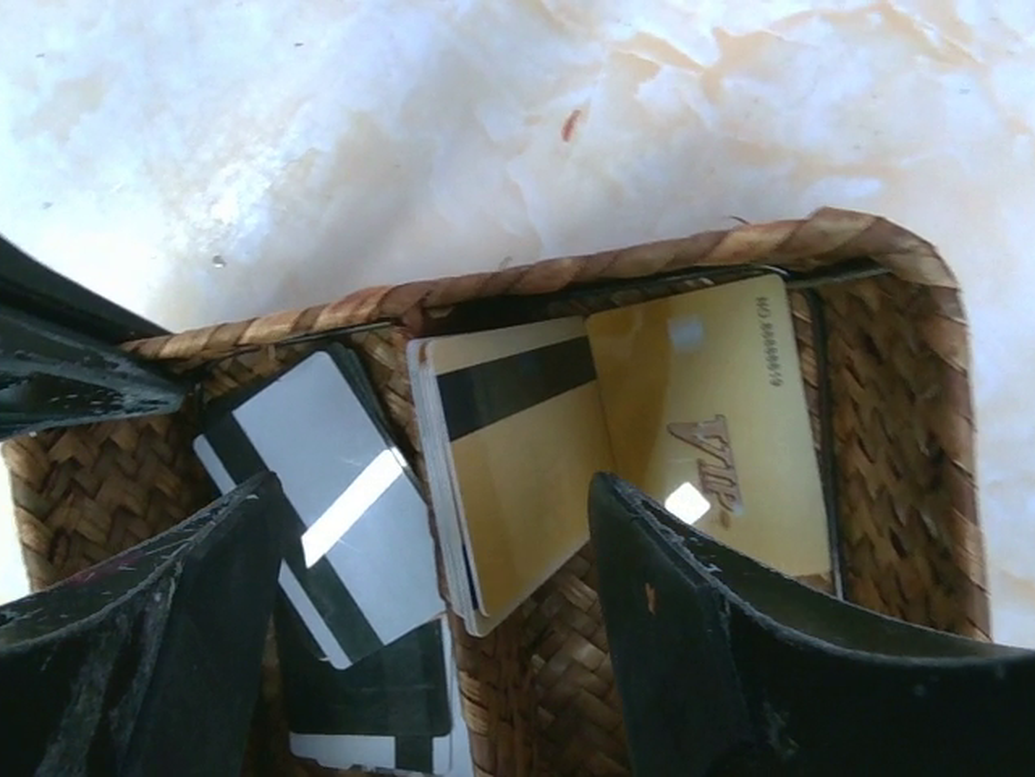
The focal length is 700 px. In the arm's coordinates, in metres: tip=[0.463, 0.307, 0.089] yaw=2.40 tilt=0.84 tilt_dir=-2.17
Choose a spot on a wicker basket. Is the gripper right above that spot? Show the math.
Wicker basket: at (109, 481)
Spot straight below the gripper: (436, 489)
Gap right in the image ~ -0.090 m
Gap up in the image ~ -0.004 m
Image right, in the arm's axes = (cos(yaw), sin(yaw)) = (cos(2.40), sin(2.40)) = (-0.737, 0.675)
Image up, in the arm's axes = (-sin(yaw), cos(yaw)) = (-0.675, -0.737)
Move = gap right * image right + gap up * image up = -0.090 * (-0.737, 0.675) + (-0.004) * (-0.675, -0.737) = (0.069, -0.058) m
Goal = tip + move = (0.463, 0.307) + (0.069, -0.058) = (0.532, 0.249) m
Length of the move = sqrt(0.069**2 + (-0.058)**2) = 0.090 m
Lined up (within 0.02 m)? 0.090 >= 0.02, so no
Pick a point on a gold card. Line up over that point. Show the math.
Gold card: at (694, 352)
Spot straight below the gripper: (436, 489)
Gap right in the image ~ 0.063 m
Gap up in the image ~ 0.031 m
Image right, in the arm's axes = (cos(yaw), sin(yaw)) = (cos(2.40), sin(2.40)) = (-0.737, 0.675)
Image up, in the arm's axes = (-sin(yaw), cos(yaw)) = (-0.675, -0.737)
Move = gap right * image right + gap up * image up = 0.063 * (-0.737, 0.675) + 0.031 * (-0.675, -0.737) = (-0.067, 0.020) m
Goal = tip + move = (0.463, 0.307) + (-0.067, 0.020) = (0.396, 0.327) m
Length of the move = sqrt((-0.067)**2 + 0.020**2) = 0.070 m
Lined up before moving (within 0.02 m)? 0.070 >= 0.02, so no
